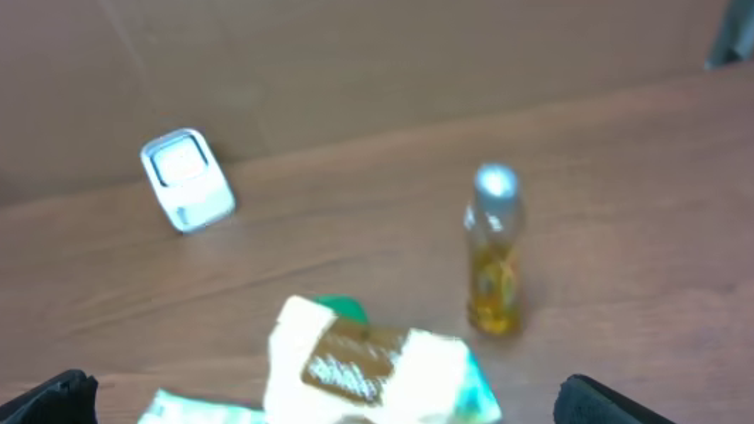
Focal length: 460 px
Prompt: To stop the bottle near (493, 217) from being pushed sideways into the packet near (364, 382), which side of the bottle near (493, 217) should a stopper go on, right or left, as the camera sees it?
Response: left

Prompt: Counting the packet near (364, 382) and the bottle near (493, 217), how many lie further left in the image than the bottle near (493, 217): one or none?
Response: one

